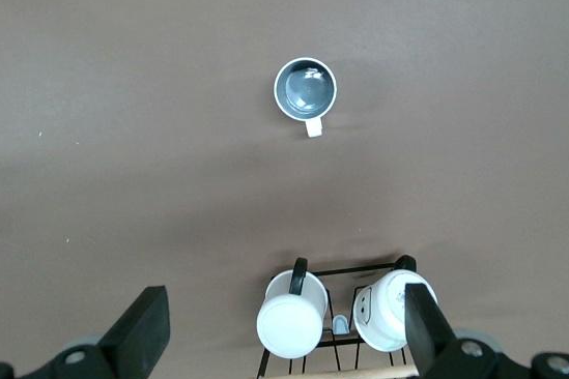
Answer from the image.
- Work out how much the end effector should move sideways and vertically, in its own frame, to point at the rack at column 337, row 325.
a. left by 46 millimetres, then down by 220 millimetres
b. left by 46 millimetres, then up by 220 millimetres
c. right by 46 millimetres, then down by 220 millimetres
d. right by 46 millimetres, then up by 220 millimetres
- c
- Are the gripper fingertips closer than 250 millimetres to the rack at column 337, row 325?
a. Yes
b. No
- b
